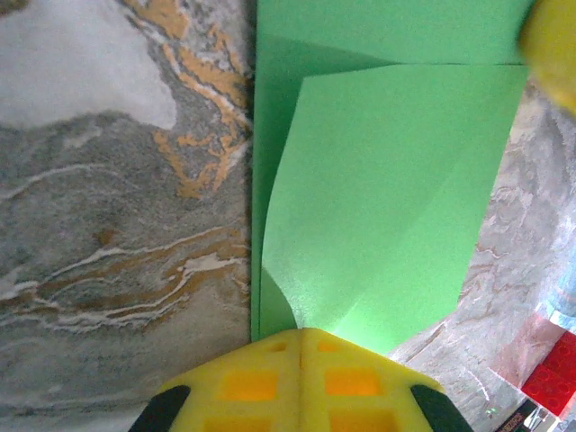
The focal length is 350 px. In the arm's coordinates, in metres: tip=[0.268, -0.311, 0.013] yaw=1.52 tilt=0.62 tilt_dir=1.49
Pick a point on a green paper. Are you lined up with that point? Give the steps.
Green paper: pixel (309, 38)
Where the gripper would land if lowered straight down: (295, 346)
Error right in the image ~ 0.001 m
Error up in the image ~ 0.073 m
Image right, in the arm's axes = (cos(yaw), sin(yaw)) = (cos(1.52), sin(1.52)) = (0.051, 0.999)
Image up, in the arm's axes = (-sin(yaw), cos(yaw)) = (-0.999, 0.051)
Move = error right * image right + error up * image up = 0.001 * (0.051, 0.999) + 0.073 * (-0.999, 0.051) = (-0.073, 0.005) m
Goal = tip + move = (0.268, -0.311) + (-0.073, 0.005) = (0.195, -0.306) m
Length of the move = sqrt((-0.073)**2 + 0.005**2) = 0.073 m
Lined up (within 0.02 m)? 0.073 >= 0.02, so no
